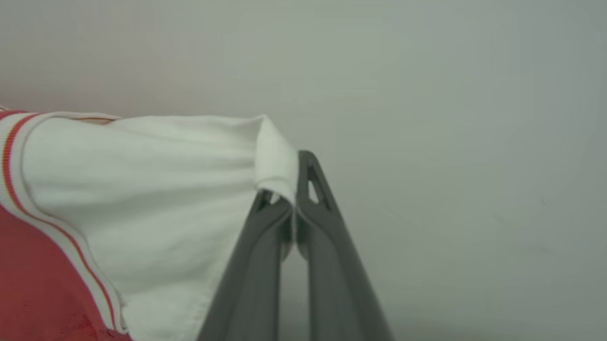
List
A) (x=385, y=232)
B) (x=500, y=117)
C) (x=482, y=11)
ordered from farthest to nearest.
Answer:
(x=385, y=232) → (x=500, y=117) → (x=482, y=11)

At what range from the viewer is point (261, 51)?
0.21 meters

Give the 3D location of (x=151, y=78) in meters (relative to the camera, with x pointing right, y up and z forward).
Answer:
(-0.107, 0.065, 0.224)

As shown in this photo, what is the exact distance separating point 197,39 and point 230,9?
0.098ft

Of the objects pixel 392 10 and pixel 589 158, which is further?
pixel 589 158

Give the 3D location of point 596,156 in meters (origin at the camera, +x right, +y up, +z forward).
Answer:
(0.210, 0.010, 0.238)

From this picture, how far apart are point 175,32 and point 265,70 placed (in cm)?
6.3

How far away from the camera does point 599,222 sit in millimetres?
275

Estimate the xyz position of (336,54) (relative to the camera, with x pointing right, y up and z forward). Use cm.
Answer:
(2.1, 7.4, 20.6)

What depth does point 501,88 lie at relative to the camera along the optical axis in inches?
8.38

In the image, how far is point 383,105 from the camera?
0.739 ft

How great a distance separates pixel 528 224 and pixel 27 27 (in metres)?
0.41

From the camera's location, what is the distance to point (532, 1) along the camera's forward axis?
18.0 centimetres

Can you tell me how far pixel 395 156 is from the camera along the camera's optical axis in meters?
0.25

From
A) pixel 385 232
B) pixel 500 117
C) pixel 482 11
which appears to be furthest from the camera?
pixel 385 232

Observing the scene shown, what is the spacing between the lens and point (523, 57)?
200 millimetres

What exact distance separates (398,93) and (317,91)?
0.178 feet

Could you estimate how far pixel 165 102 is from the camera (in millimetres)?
235

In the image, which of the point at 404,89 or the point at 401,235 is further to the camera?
the point at 401,235

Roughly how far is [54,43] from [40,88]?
0.04 m

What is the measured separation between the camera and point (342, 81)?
8.52 inches

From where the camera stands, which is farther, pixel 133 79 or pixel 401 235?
pixel 401 235

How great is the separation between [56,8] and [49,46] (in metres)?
0.03
